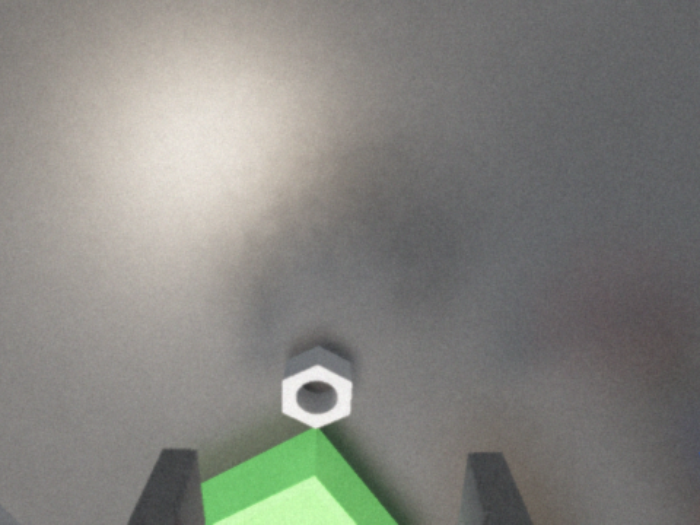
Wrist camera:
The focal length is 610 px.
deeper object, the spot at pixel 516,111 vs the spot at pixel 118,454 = spot at pixel 118,454
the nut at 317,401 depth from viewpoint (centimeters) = 18.3
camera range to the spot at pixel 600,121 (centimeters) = 15.2
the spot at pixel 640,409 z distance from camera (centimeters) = 19.2
